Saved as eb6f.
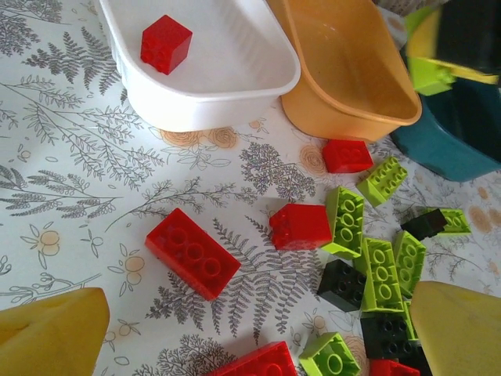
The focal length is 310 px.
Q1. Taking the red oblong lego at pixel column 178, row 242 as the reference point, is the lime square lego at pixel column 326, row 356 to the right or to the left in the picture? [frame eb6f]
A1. right

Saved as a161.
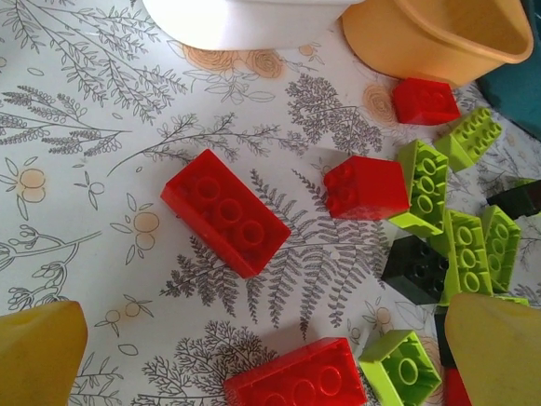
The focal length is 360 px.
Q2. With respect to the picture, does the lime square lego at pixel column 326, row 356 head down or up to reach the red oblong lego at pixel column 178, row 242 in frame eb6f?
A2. up

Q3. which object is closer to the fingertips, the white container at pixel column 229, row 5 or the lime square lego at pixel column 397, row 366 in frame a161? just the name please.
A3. the lime square lego

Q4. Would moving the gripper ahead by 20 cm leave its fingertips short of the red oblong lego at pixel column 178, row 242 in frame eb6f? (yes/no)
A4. no

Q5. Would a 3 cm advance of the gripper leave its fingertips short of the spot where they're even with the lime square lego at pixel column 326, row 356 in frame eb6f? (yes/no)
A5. yes

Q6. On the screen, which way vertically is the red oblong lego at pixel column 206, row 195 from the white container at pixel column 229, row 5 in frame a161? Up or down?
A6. down

